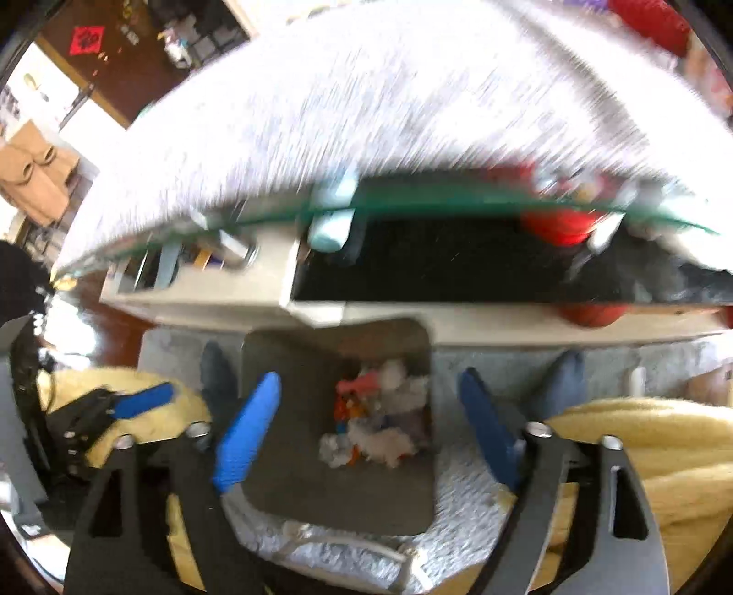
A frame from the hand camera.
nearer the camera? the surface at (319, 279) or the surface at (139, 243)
surface at (139, 243)
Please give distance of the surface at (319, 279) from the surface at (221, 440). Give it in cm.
23.2
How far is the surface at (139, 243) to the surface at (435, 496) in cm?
29.4
